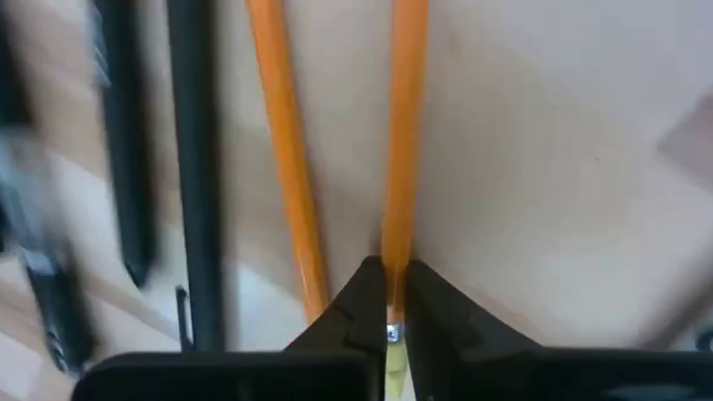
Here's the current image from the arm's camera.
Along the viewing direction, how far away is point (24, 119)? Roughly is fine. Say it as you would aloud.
One hundred millimetres
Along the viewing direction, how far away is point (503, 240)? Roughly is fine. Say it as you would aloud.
Ninety-six millimetres
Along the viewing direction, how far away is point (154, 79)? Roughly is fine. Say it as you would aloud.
Ninety-two millimetres
